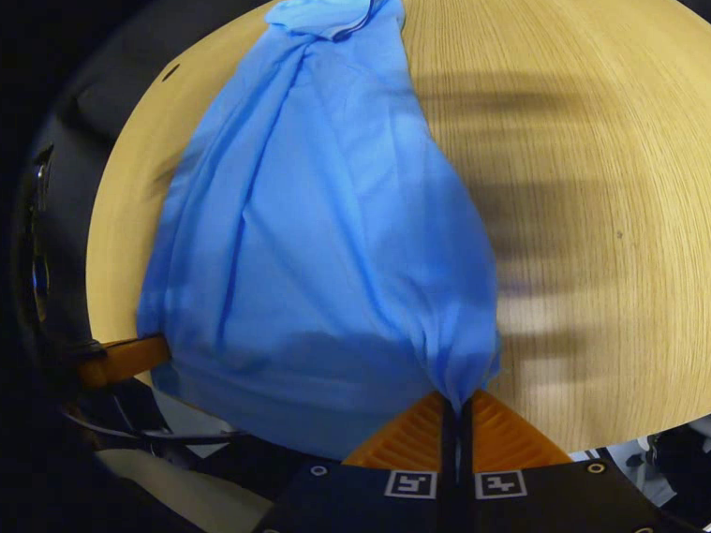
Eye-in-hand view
Q1. Estimate depth: the spot at (477, 288). I need it in mm. A rough figure will do.
A1. roughly 123 millimeters

Q2. Depth of the spot at (609, 233) from the viewer (mm)? A rough figure will do.
A2. roughly 107 millimeters

Q3. Say whether the spot at (491, 122) is located less than 300 millimeters from the camera that shot this.
A3. yes

Q4. Work out how far the spot at (609, 233) is from the spot at (491, 122). I need it in mm. A rough figure will do.
A4. roughly 97 millimeters

Q5. Under 81 millimeters from the camera, the spot at (347, 234)?
A5. no

Q6. Between the spot at (529, 77) and the spot at (477, 288), what's the distance (mm)? A rough figure will do.
A6. roughly 159 millimeters

Q7. What's the depth to the spot at (305, 385) (mm)? A rough figure will do.
A7. roughly 163 millimeters

